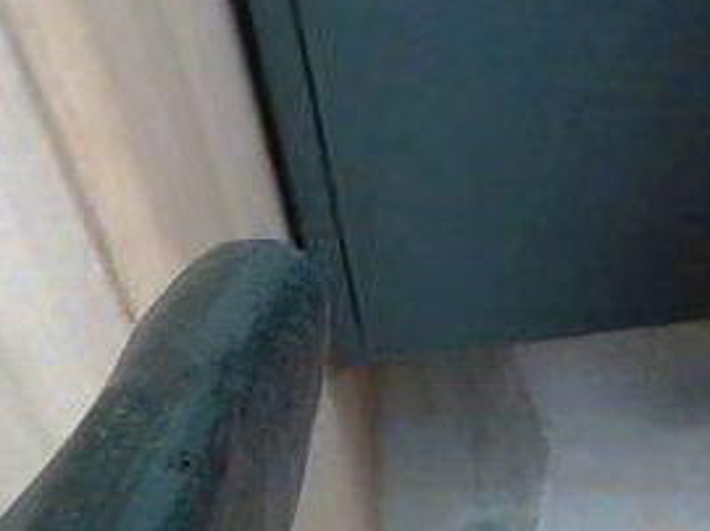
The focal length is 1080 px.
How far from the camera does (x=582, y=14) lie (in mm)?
429

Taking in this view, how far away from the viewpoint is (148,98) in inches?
12.06

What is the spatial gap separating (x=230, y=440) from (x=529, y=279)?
0.465 metres

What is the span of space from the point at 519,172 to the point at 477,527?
0.345 m

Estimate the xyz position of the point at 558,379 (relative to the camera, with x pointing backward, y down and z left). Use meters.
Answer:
(-0.831, 0.089, -0.160)

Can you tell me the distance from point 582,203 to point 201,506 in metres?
0.446

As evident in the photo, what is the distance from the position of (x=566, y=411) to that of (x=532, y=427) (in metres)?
0.030

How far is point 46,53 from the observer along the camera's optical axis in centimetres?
25.3

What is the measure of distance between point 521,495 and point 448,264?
299 millimetres

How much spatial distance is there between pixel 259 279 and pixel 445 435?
0.725 m

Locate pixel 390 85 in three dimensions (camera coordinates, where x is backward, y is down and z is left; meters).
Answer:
(-0.453, -0.076, -0.015)

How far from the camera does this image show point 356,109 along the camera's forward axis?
1.514 feet

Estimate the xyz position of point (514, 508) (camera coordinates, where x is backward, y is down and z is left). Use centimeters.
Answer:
(-74.9, 17.2, -11.2)

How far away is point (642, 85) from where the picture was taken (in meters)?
0.452

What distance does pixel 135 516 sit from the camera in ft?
0.212

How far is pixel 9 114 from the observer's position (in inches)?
10.19

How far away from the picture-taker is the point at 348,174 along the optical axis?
48.4 centimetres

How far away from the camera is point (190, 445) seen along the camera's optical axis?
0.231ft
